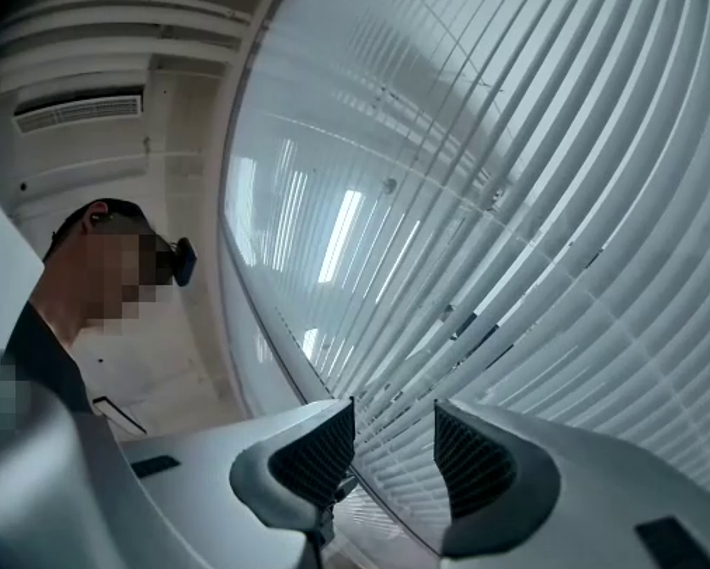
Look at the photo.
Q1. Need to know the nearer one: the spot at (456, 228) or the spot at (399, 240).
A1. the spot at (456, 228)

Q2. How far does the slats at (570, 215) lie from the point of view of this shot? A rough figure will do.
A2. 0.11 meters

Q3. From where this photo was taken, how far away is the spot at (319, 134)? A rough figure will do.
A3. 0.33 meters

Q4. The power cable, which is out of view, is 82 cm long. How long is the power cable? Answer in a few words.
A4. 82 cm long

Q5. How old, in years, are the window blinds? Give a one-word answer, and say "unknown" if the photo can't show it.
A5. Unknown

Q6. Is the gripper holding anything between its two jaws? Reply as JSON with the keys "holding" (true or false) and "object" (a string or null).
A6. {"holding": false, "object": null}

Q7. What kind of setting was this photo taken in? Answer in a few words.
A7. Indoors, beside window blinds

